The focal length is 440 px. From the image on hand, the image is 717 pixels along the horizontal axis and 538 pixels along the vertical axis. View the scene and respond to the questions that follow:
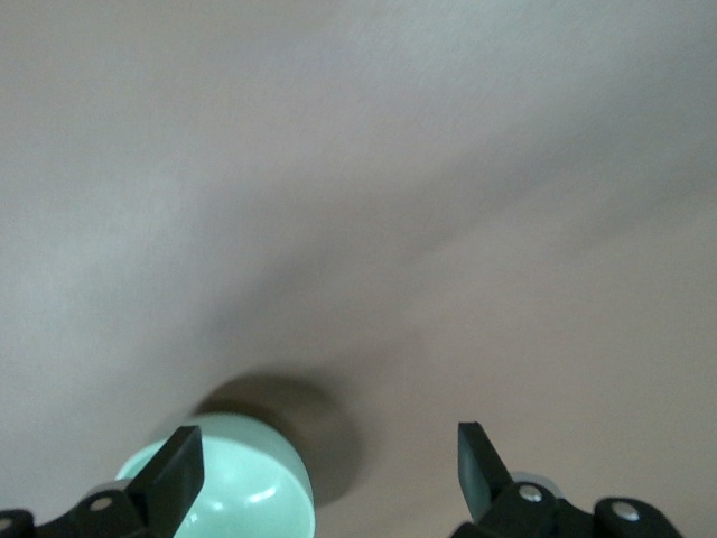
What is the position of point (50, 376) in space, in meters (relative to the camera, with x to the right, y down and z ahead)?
(-0.225, 0.076, 0.311)

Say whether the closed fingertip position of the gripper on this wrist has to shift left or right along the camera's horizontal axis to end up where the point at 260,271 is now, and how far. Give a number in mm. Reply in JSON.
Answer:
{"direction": "left", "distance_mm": 55}

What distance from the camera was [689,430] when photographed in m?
0.316

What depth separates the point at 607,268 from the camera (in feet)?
0.904

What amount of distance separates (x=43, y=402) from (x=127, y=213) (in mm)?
168

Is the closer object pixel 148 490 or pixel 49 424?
pixel 148 490

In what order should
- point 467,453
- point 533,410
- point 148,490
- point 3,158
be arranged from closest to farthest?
point 148,490 < point 467,453 < point 3,158 < point 533,410

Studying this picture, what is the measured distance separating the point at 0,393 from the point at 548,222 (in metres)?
0.402

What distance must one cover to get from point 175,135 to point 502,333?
0.242m

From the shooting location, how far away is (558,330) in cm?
29.0

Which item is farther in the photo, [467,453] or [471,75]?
[471,75]

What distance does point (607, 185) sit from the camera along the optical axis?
0.846 ft

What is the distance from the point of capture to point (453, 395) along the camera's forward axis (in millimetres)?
310

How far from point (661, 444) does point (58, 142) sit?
18.07 inches

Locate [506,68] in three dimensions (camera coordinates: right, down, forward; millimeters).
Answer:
(80, -111, 238)

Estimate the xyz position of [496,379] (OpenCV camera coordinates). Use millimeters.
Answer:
(95, 77, 305)

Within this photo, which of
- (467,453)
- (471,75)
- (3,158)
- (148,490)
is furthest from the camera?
(3,158)

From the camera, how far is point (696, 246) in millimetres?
269

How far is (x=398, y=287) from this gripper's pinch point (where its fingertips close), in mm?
133

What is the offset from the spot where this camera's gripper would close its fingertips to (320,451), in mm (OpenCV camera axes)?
(-20, 78, 165)

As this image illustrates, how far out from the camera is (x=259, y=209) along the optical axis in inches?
10.52

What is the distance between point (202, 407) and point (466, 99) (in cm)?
27.5

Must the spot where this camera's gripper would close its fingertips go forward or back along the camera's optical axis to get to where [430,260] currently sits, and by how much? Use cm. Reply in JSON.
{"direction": "forward", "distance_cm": 11.2}

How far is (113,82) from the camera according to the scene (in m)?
0.245

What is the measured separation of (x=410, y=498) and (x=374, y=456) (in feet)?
0.163

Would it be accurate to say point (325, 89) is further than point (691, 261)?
No

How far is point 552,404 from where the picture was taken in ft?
1.020
